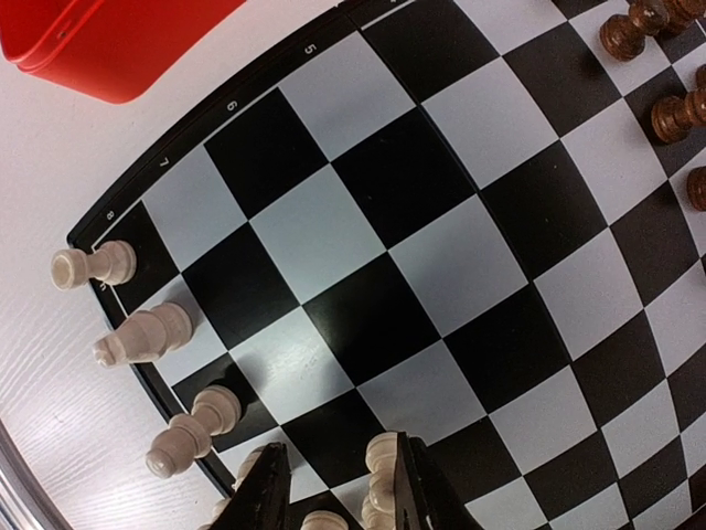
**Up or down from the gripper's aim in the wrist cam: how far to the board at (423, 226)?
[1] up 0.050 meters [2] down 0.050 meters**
[1] up 0.050 meters

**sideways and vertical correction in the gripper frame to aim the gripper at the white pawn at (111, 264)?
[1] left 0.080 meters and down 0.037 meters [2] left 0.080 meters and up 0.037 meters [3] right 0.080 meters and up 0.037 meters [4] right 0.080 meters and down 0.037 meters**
[2] left 0.080 meters and up 0.037 meters

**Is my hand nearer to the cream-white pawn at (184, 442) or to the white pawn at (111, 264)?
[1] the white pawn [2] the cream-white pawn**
[2] the cream-white pawn

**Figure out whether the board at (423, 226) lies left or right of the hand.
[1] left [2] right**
[2] right

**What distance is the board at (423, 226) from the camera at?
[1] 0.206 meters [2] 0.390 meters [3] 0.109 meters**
[3] 0.109 meters

